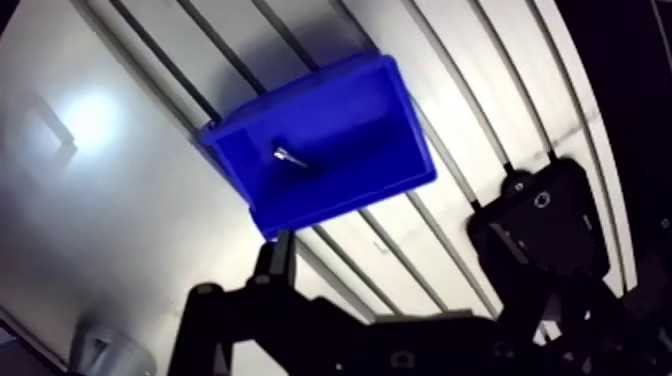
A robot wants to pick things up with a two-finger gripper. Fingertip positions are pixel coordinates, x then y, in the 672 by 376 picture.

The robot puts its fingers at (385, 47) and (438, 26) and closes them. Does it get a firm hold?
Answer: No

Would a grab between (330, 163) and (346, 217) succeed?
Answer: Yes

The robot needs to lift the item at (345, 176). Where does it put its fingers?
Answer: [[287, 60], [311, 116]]

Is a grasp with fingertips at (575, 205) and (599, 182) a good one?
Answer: Yes

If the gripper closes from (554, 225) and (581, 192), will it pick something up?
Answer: No

